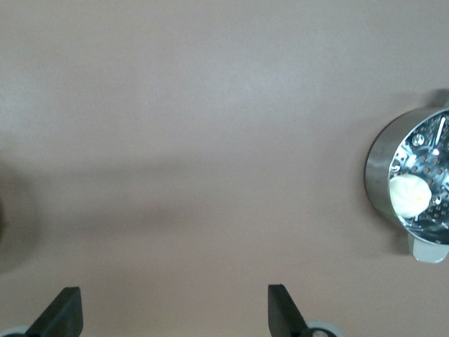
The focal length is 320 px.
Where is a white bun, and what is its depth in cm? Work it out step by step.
Pixel: (410, 195)
Edge pixels: (403, 174), (417, 216)
Span in pixels = sqrt((417 - 403)**2 + (216 - 174)**2) = 44 px
Real span ~ 7.9 cm
Distance = focal length * real span / span in pixels = 320 * 7.9 / 44 = 57.5 cm
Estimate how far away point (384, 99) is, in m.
0.566
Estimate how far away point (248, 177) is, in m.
0.599
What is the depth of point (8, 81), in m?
0.582
